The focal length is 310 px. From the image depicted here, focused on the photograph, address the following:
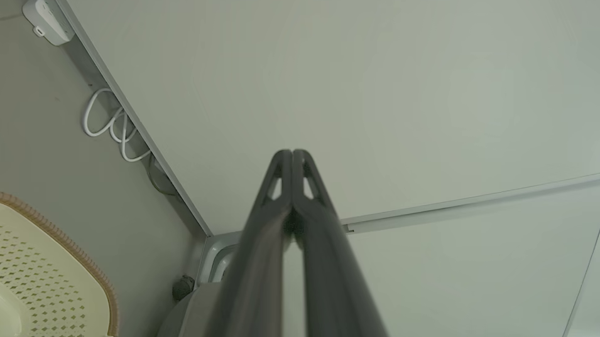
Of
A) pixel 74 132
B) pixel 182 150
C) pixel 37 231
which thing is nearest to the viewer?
pixel 37 231

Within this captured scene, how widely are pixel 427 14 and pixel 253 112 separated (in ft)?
1.345

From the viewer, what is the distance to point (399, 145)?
0.752 m

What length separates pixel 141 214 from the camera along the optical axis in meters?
0.786

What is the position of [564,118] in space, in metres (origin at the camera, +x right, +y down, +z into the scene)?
(0.621, -0.115, 0.699)

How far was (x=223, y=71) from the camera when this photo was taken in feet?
2.074

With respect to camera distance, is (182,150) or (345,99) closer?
(345,99)

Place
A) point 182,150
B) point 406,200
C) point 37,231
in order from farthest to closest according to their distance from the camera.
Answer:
1. point 406,200
2. point 182,150
3. point 37,231

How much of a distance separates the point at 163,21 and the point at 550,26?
0.763 metres

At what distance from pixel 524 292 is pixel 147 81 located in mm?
1403

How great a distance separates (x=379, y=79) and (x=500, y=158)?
39.7 centimetres

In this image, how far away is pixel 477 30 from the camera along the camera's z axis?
0.577m

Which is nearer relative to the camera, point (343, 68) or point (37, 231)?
point (37, 231)

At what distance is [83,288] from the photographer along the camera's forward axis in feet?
1.492

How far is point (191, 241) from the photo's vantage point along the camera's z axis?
98.8 cm

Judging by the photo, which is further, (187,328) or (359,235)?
(359,235)

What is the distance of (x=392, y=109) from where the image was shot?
69.0 centimetres

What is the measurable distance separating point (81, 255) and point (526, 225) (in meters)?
1.088

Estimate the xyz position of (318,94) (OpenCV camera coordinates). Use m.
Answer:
(0.040, -0.164, 0.666)

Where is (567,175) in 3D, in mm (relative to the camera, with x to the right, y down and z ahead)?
(713, 20, 807)

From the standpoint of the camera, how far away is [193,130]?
72.7 centimetres

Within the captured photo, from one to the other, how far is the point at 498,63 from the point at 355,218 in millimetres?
536

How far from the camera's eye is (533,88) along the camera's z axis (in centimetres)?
65.4
